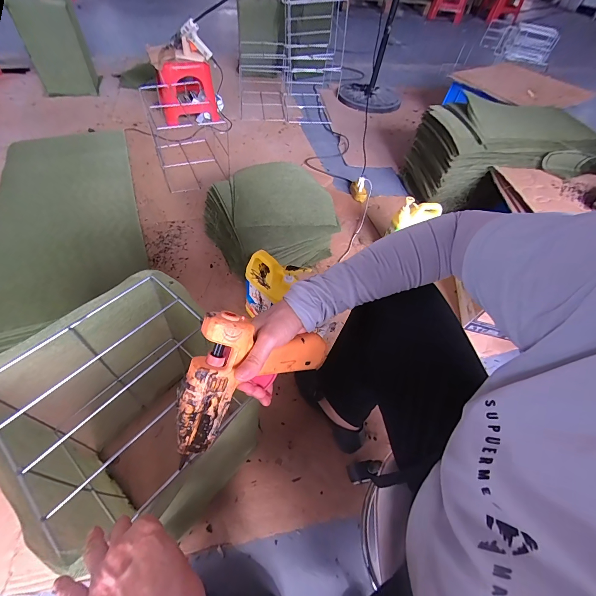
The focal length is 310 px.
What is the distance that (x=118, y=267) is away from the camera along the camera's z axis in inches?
36.80

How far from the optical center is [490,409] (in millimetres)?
294

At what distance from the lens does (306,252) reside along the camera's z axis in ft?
3.428

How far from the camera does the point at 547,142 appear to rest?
1.178 metres

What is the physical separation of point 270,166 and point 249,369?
91.4cm

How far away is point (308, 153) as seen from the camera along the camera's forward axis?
1.583m

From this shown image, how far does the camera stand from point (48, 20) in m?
1.373

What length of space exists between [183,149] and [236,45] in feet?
4.028

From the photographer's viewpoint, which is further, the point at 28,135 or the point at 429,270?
the point at 28,135

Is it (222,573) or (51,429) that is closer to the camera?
(51,429)

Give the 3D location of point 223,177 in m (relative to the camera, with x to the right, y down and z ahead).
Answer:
(-0.354, -0.568, 1.399)

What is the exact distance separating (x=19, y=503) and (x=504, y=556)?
0.439 m

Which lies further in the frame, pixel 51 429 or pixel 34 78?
pixel 34 78

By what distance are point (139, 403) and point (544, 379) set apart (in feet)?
2.527

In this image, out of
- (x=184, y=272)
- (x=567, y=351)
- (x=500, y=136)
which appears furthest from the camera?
(x=500, y=136)

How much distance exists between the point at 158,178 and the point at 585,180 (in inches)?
66.90

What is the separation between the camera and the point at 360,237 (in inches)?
47.93

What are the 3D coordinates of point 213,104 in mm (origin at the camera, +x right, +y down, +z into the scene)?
(-465, -1059, 1607)

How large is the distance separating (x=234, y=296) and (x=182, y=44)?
1324 mm

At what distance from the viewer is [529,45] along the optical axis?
2.032 meters

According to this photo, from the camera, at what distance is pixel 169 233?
3.688 ft

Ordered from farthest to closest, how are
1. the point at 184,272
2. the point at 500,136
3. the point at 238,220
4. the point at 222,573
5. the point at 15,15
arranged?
the point at 15,15 > the point at 500,136 > the point at 184,272 > the point at 238,220 > the point at 222,573

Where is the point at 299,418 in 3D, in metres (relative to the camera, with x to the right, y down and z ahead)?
(0.000, 0.308, 0.800)
